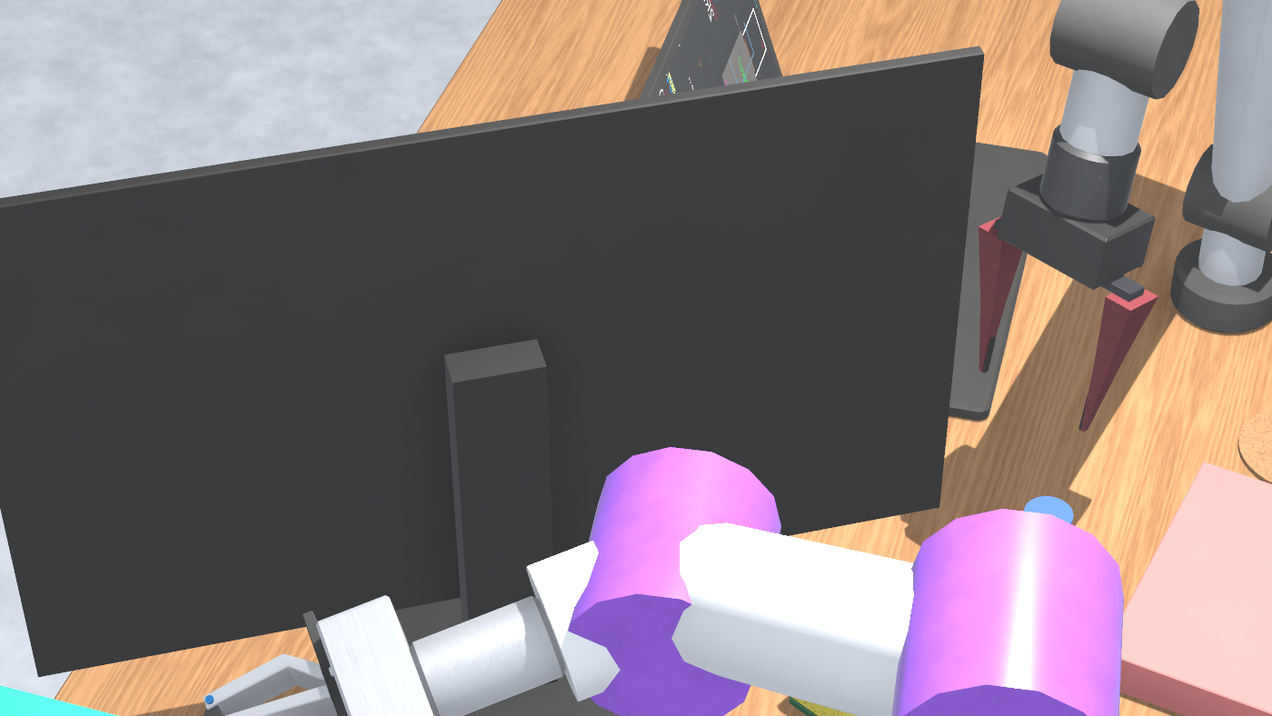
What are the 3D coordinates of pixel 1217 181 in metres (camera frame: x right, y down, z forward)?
(0.415, -0.126, 1.929)

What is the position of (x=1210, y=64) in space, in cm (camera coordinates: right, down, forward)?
(47.9, -24.4, 225.1)

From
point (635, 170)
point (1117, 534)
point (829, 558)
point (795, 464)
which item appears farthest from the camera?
point (1117, 534)

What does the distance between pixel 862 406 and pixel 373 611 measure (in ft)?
1.269

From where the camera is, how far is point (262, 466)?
1.580 m

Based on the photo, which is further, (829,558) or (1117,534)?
(1117,534)

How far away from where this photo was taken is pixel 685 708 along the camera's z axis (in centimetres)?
142.8

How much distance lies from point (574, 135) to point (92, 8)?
7.309 ft

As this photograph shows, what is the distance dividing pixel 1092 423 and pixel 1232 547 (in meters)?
0.172

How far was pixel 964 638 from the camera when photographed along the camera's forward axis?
1.205 m

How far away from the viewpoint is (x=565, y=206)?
59.50 inches

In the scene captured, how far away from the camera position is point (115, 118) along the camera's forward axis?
3.389m

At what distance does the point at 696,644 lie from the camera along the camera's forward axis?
1377 mm

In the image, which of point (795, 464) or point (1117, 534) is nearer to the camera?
point (795, 464)

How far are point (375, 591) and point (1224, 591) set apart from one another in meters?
0.551

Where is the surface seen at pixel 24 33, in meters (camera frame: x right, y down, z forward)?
(-0.800, -0.425, 3.530)

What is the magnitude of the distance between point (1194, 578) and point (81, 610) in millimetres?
713

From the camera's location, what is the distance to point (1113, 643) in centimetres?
123.1

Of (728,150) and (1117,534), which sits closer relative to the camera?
(728,150)

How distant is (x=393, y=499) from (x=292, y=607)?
0.336 feet

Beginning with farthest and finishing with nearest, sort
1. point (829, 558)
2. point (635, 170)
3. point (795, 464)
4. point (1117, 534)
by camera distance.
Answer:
point (1117, 534), point (795, 464), point (635, 170), point (829, 558)

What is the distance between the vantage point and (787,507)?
5.632ft

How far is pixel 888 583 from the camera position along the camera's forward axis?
1283 mm
